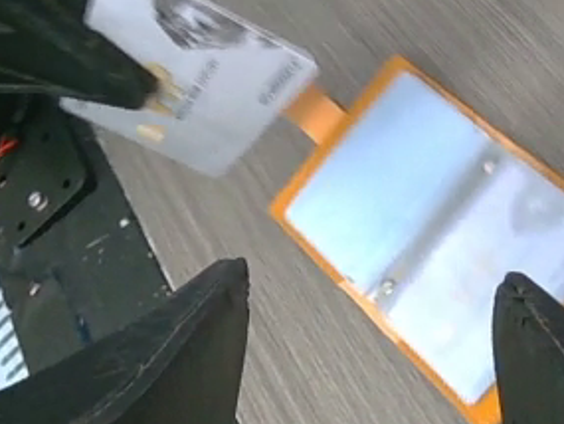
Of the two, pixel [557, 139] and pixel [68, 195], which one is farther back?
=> Pixel [68, 195]
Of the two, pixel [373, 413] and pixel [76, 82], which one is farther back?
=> Pixel [373, 413]
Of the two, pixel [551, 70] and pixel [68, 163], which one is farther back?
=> Pixel [68, 163]
